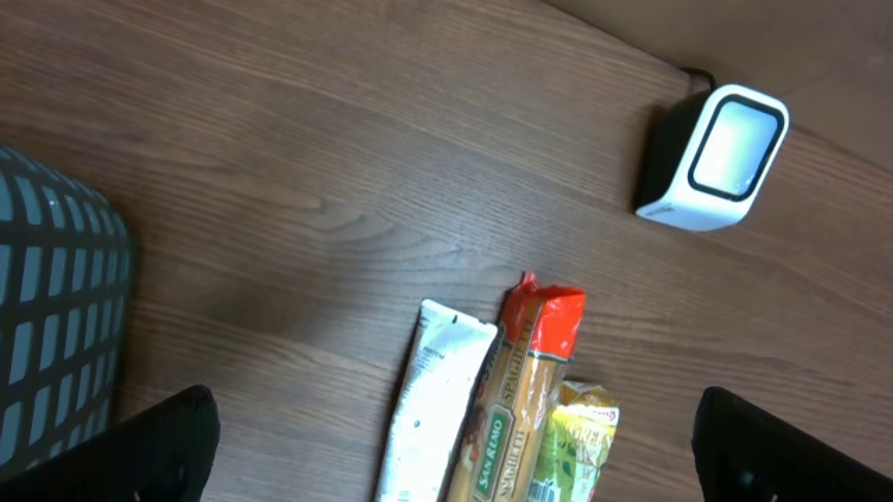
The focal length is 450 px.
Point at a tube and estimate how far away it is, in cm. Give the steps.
Location: (454, 336)
Edges: (400, 399), (463, 416)
Size in the image = sqrt((463 - 400)^2 + (416 - 399)^2) = 65 px
True size ≈ 5.6 cm
Distance from the camera = focal length * true size / size in the image = 450 * 5.6 / 65 = 38.8 cm
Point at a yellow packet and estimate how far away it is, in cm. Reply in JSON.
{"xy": [581, 426], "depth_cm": 41.3}
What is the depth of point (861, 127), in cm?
48.1
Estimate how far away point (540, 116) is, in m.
0.44
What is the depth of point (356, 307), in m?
0.40
